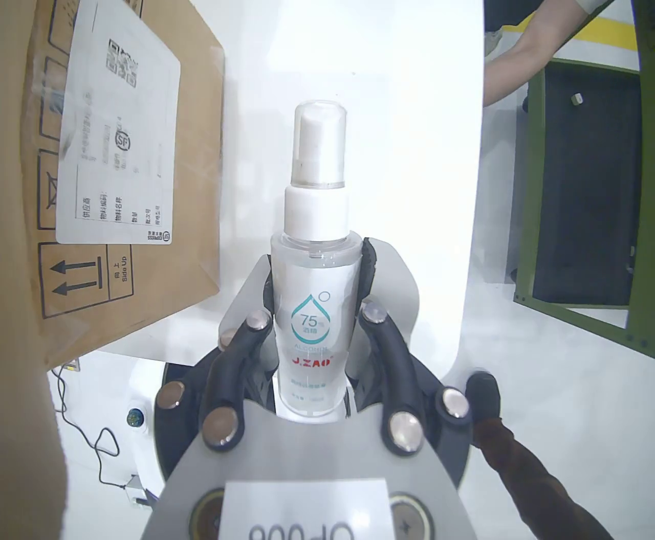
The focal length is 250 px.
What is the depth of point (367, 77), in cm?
20.7
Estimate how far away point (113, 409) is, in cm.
101.3
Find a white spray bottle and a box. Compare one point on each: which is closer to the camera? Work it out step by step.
White spray bottle: pixel (317, 253), depth ≈ 9.5 cm
Box: pixel (149, 287), depth ≈ 14.9 cm
Compare the depths: 9.5 < 14.9
Closer to the camera: white spray bottle
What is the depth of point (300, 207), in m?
0.093
